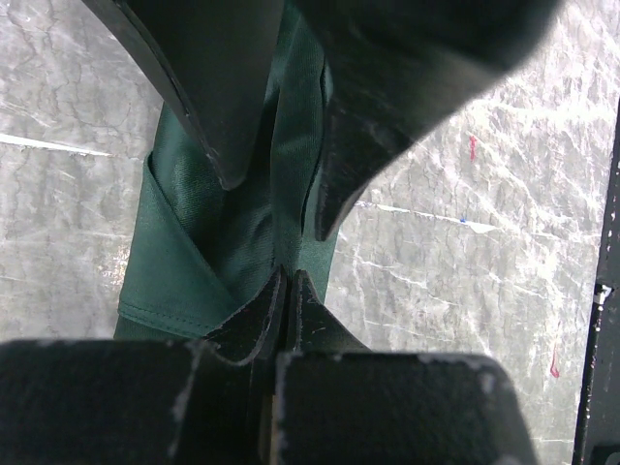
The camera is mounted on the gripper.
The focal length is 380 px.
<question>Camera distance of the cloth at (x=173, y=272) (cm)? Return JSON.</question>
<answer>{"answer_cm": 16.7}</answer>
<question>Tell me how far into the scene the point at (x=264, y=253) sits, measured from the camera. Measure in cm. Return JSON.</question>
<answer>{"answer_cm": 18.2}</answer>
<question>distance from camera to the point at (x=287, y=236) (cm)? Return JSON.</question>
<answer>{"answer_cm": 17.0}</answer>
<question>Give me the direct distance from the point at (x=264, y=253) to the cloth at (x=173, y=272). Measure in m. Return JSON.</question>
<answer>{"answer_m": 0.042}</answer>
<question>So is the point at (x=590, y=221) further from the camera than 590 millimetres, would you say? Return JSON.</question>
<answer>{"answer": false}</answer>
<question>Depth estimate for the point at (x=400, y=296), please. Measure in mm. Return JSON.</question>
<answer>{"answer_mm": 224}</answer>
